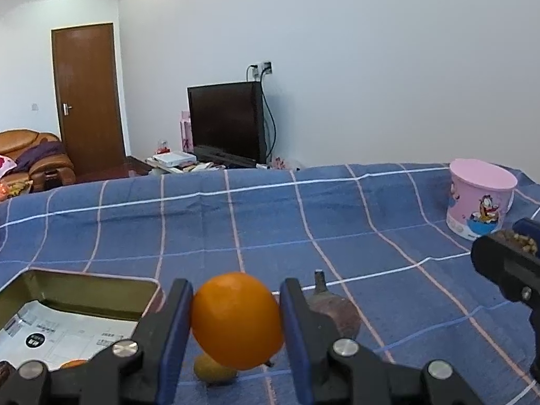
Q: From the camera's point of view, does the pink tin at pixel (481, 187) need to move closer or farther to get to the orange at pixel (237, 324)?
A: closer
Q: If the robot picked up the orange at pixel (237, 324), which horizontal direction would it need to carry it to reach the pink tin at pixel (481, 187)?
A: right
Q: Ignoring left and right, is the pink tin at pixel (481, 187) up or down from the orange at pixel (237, 324) in the picture?
A: up
Q: So the gripper opens to 60 millimeters. Is the orange at pixel (237, 324) narrow enough for it? Write 1 for yes and 0 for no.
A: 1
